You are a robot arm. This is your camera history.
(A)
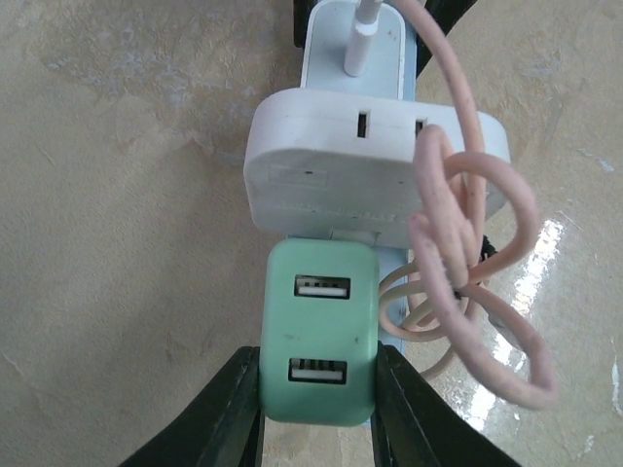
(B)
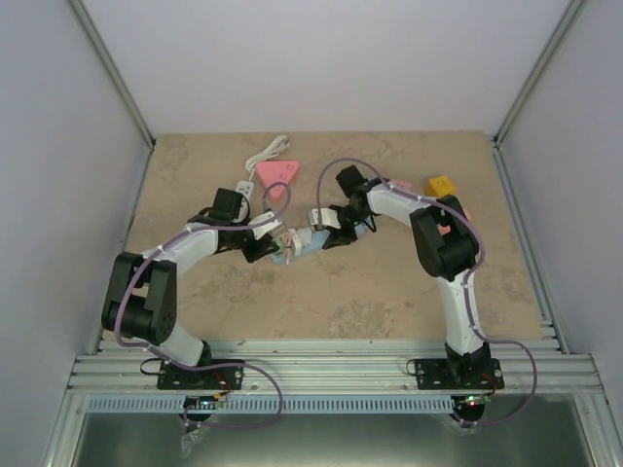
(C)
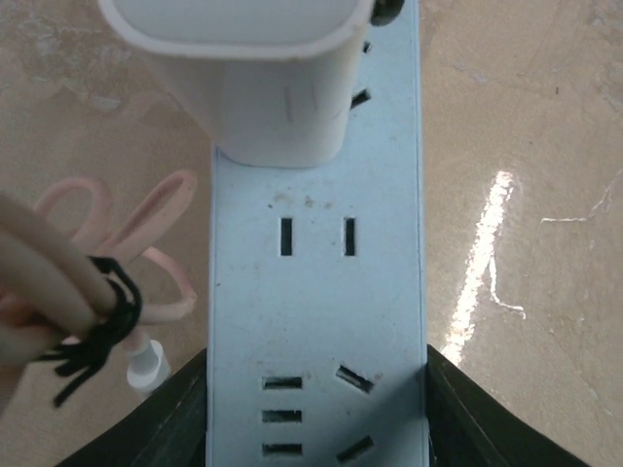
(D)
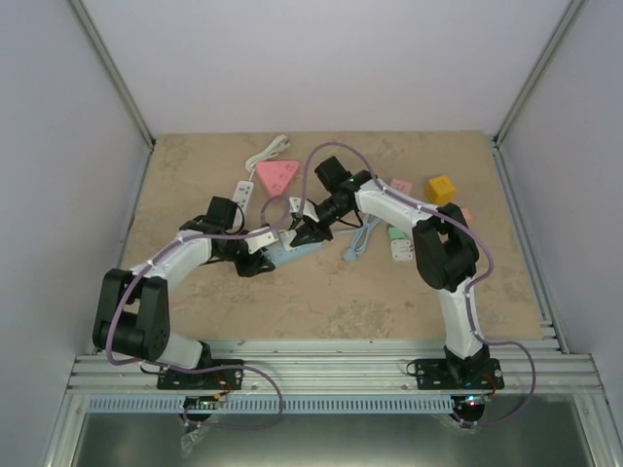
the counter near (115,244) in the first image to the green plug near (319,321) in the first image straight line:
0.111 m
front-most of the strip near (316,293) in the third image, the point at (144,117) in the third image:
The strip near (316,293) in the third image
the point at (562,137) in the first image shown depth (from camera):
0.182 m
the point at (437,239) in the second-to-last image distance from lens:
0.171 m
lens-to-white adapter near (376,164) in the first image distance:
0.082 m
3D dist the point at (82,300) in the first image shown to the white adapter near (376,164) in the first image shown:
0.132 m
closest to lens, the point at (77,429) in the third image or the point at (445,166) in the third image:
The point at (77,429) in the third image
